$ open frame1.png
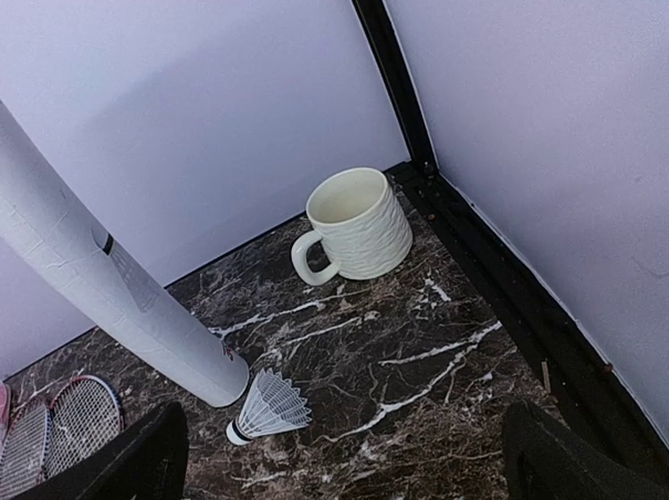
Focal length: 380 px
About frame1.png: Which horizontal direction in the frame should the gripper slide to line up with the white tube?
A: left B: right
A
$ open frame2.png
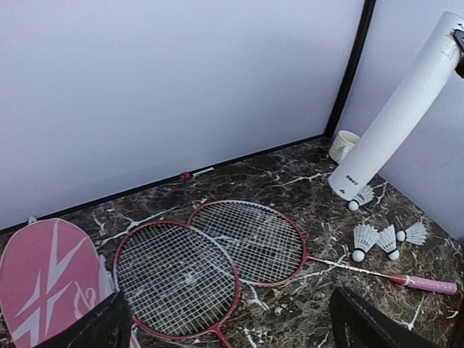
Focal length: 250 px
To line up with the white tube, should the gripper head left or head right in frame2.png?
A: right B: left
A
